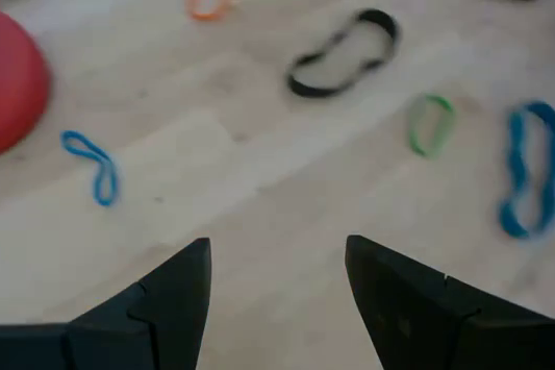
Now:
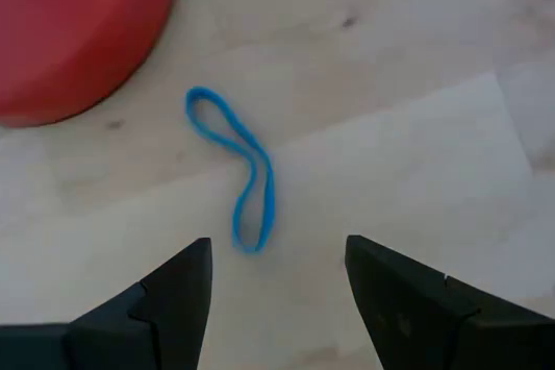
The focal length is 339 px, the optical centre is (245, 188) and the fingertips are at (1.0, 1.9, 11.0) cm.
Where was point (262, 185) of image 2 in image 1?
[109, 172]
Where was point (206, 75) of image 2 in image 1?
[72, 125]
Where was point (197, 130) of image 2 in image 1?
[69, 152]
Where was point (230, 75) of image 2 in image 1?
[85, 124]
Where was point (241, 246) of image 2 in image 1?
[100, 203]
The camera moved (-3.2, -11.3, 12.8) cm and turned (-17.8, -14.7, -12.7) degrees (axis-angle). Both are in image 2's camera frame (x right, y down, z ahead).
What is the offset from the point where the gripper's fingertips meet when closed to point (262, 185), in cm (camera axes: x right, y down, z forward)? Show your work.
Same point in image 1: (109, 172)
Lens distortion: small
With the camera's turn undone = (109, 172) rotated by (17.8, 14.7, 12.7) degrees = (215, 45)
Shift in y = 45 - 185 = -140 px
Pixels from centre = 45 - 188 = -143 px
Depth = (focal length * move down - pixels from centre * move ahead) / shift = (339 * (-11.3) - (-143) * 12.8) / (-140) = (-3830.7 - (-1830.4)) / (-140) = -2000.3 / (-140) = 14.3 cm
Right of the camera = (x - centre x) * depth / focal length = (262 - 245) * 14.3 / 339 = 0.7 cm
Down from the camera = (y - centre y) * depth / focal length = (185 - 188) * 14.3 / 339 = -0.1 cm
Offset = (right, down, depth) - fingertips = (0.7, -0.1, 14.3) - (1.0, 1.9, 11.0) = (-0.3, -2.0, 3.3) cm
Between the fingers? no
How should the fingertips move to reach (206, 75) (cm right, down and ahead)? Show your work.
Same point in image 1: (72, 125)
Lens distortion: small
With the camera's turn undone = (72, 125) rotated by (17.8, 14.7, 12.7) degrees = (186, -13)
Shift in y = -13 - 75 = -88 px
Pixels from centre = -13 - 188 = -201 px
Depth = (focal length * move down - pixels from centre * move ahead) / shift = (339 * (-11.3) - (-201) * 12.8) / (-88) = (-3830.7 - (-2572.8)) / (-88) = -1257.9 / (-88) = 14.3 cm
Right of the camera = (x - centre x) * depth / focal length = (206 - 245) * 14.3 / 339 = -1.6 cm
Down from the camera = (y - centre y) * depth / focal length = (75 - 188) * 14.3 / 339 = -4.8 cm
Offset = (right, down, depth) - fingertips = (-1.6, -4.8, 14.3) - (1.0, 1.9, 11.0) = (-2.6, -6.7, 3.3) cm
Between the fingers? no
